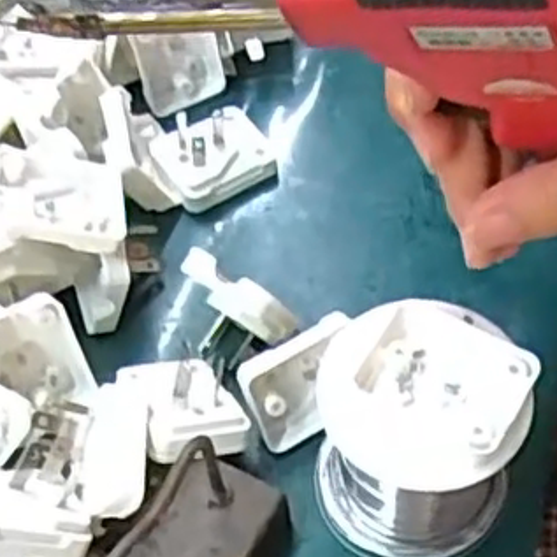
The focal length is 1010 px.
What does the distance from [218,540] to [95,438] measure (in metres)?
0.054

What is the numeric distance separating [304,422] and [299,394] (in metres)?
0.011

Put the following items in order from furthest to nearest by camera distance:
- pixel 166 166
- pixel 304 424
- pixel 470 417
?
pixel 166 166 → pixel 304 424 → pixel 470 417

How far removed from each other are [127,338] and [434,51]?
0.203 m

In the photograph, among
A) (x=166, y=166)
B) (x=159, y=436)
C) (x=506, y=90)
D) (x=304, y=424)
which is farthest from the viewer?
(x=166, y=166)

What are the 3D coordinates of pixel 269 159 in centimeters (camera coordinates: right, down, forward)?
(-0.4, -5.2, 44.5)

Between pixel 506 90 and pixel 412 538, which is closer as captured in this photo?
pixel 506 90

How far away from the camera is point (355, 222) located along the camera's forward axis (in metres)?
0.437

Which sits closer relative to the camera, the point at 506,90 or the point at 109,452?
the point at 506,90

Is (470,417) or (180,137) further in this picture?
(180,137)

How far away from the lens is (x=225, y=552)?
330 mm

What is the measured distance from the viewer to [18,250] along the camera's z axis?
0.375 m

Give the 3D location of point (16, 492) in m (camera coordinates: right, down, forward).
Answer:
(-0.084, 0.069, 0.318)

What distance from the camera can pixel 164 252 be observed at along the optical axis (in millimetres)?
429

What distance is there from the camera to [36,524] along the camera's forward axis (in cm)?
31.1

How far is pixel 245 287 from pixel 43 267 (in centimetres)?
8.1

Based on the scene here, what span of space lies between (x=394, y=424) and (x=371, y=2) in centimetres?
12.8

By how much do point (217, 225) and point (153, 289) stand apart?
43 millimetres

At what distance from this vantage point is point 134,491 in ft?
1.073

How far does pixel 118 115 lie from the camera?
443 mm

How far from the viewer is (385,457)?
30.0cm

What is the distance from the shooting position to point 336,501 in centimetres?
35.5

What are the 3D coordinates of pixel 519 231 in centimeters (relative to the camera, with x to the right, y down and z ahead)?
(6.8, -1.3, 28.8)
